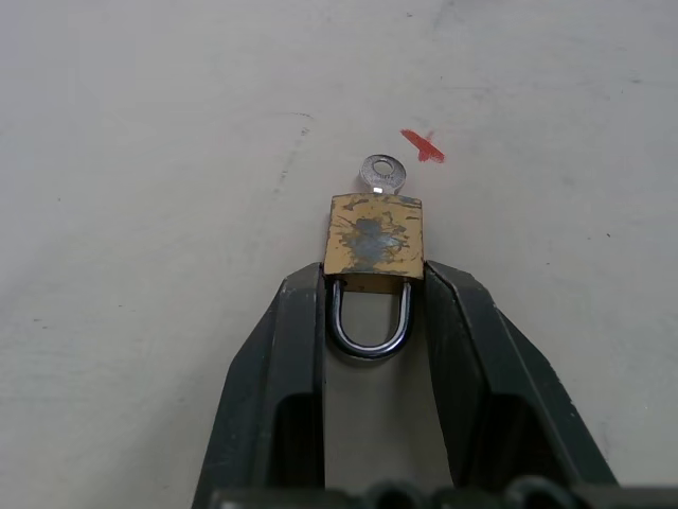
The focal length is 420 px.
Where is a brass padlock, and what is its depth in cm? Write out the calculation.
Position in the image: (374, 241)
Edges: (325, 257), (422, 257)
Size in the image = 422 - 325 = 97 px
True size ≈ 2.2 cm
Depth = focal length * true size / size in the image = 420 * 2.2 / 97 = 9.5 cm
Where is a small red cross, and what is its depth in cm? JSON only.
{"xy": [424, 146], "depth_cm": 11.9}
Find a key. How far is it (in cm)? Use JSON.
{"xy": [382, 173], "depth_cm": 11.0}
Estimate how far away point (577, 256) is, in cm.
10.3
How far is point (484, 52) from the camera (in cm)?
13.9
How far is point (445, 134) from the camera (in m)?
0.121
